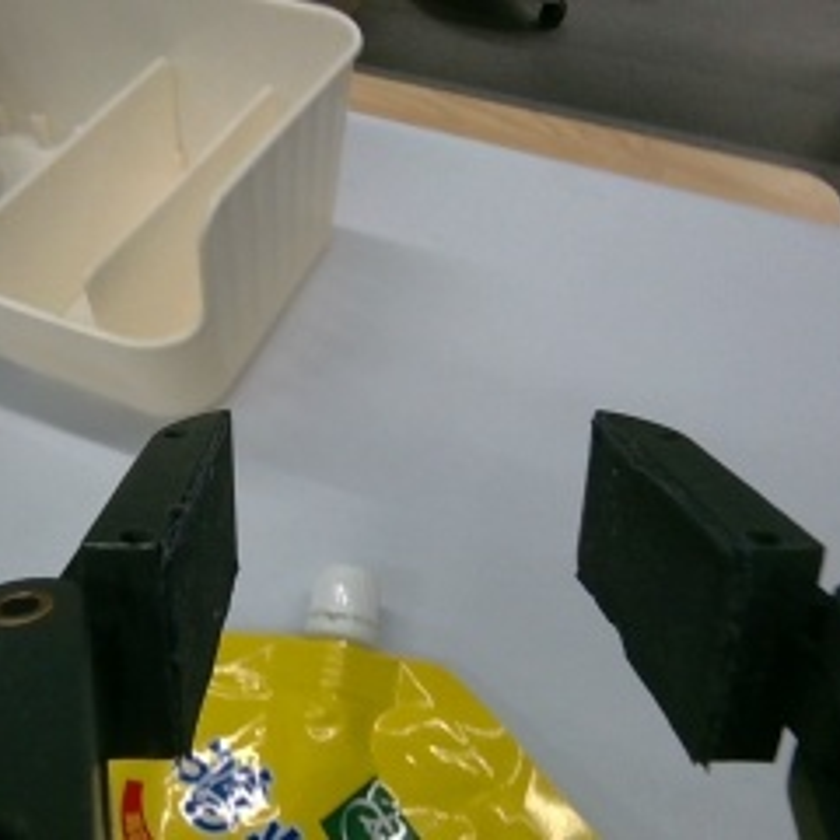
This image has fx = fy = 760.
A grasp on the cap at (341,596) requires a jaw opening of about 2 cm.
Of the cap at (341,596) and the bin at (253,246), nearest the camera position is the cap.
